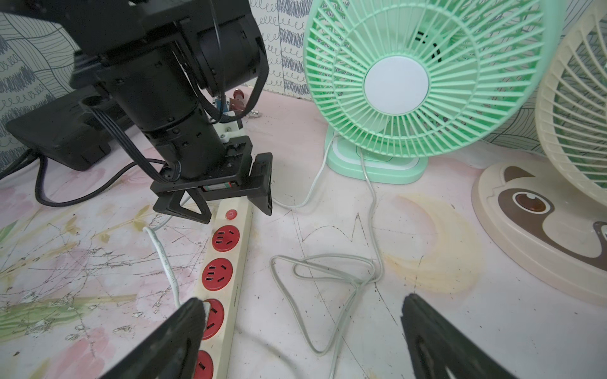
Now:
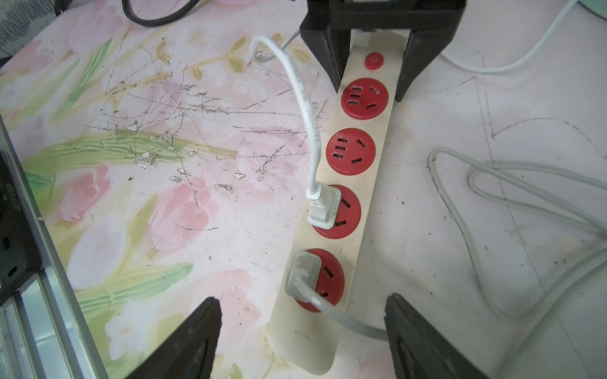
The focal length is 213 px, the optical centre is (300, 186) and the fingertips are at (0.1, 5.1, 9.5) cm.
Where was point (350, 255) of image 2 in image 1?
[218, 347]
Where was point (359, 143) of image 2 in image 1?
[223, 267]
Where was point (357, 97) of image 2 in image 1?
[221, 238]
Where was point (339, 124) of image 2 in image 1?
[211, 257]
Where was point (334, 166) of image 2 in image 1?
[207, 286]
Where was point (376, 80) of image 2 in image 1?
[232, 225]
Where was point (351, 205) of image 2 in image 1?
[217, 311]
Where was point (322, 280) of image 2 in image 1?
[197, 373]
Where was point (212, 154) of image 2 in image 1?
[113, 303]
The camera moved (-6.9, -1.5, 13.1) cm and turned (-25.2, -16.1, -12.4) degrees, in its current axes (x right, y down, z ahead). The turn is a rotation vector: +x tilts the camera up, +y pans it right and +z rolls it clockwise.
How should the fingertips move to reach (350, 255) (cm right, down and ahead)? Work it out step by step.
Match in image 1: (218, 347)
Lens distortion: small
Corrected for the turn = (218, 347) rotated by (25.2, 16.1, 12.4) degrees = (274, 215)
Parallax in x = 274 - 350 = -76 px
Pixels from centre = 274 - 300 = -26 px
Depth = (focal length * move right - pixels from centre * move ahead) / parallax = (213 * (-6.9) - (-26) * 13.1) / (-76) = (-1469.7 - (-340.6)) / (-76) = -1129.1 / (-76) = 14.9 cm
Right of the camera: about 3.5 cm
Down from the camera: about 4.6 cm
Offset = (right, down, depth) - fingertips = (3.5, 4.6, 14.9) - (0.1, 5.1, 9.5) = (3.4, -0.5, 5.4) cm
Would the fingertips close on that exact spot? no
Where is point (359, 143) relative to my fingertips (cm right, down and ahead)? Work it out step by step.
Match in image 1: (223, 267)
Lens distortion: small
Corrected for the turn = (223, 267) rotated by (25.2, 16.1, 12.4) degrees = (284, 158)
Parallax in x = 284 - 359 = -75 px
Pixels from centre = 284 - 300 = -16 px
Depth = (focal length * move right - pixels from centre * move ahead) / parallax = (213 * (-6.9) - (-16) * 13.1) / (-75) = (-1469.7 - (-209.6)) / (-75) = -1260.1 / (-75) = 16.8 cm
Right of the camera: about 4.7 cm
Down from the camera: about -3.1 cm
Offset = (right, down, depth) - fingertips = (4.7, -3.1, 16.8) - (0.1, 5.1, 9.5) = (4.6, -8.2, 7.3) cm
Would the fingertips close on that exact spot? no
